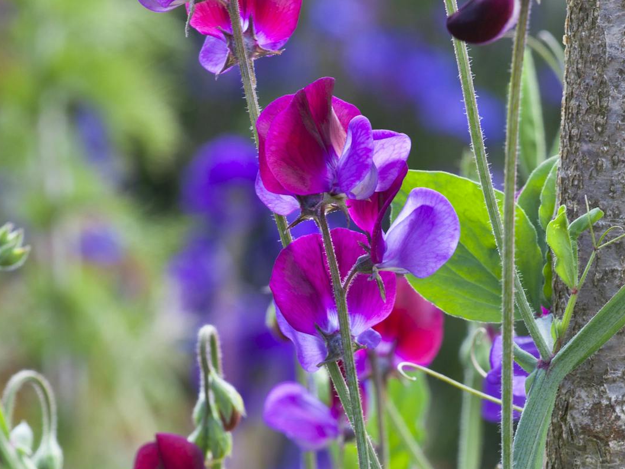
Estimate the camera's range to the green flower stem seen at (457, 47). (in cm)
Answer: 45.2 centimeters
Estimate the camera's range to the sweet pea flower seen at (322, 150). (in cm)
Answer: 42.7 centimeters
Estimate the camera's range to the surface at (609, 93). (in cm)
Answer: 46.8 centimeters
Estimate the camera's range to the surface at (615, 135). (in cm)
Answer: 46.7 centimeters
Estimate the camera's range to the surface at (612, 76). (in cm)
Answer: 46.8 centimeters
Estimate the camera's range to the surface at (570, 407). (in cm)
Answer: 47.4 centimeters
